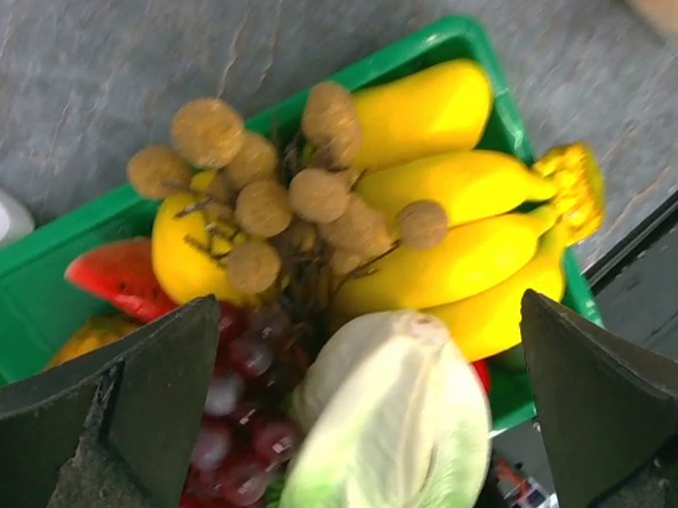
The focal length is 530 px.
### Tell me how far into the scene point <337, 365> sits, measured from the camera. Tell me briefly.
It's roughly 23.6 centimeters from the lens.

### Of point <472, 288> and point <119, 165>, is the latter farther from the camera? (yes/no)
Yes.

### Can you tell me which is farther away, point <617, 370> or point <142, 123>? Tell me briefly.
It's point <142, 123>.

